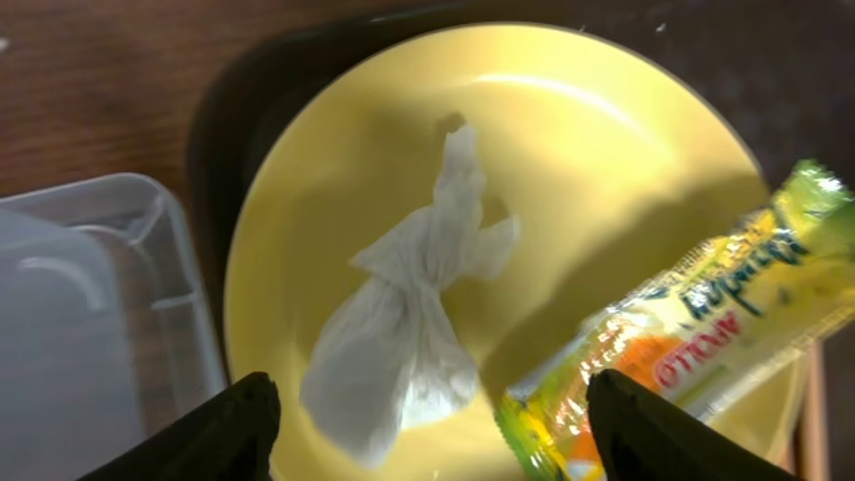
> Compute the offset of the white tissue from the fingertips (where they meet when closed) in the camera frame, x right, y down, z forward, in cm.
[-1.1, 0.8, 3.5]
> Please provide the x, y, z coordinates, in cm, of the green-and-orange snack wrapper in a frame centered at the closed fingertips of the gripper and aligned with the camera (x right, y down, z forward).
[9.4, -0.8, 4.5]
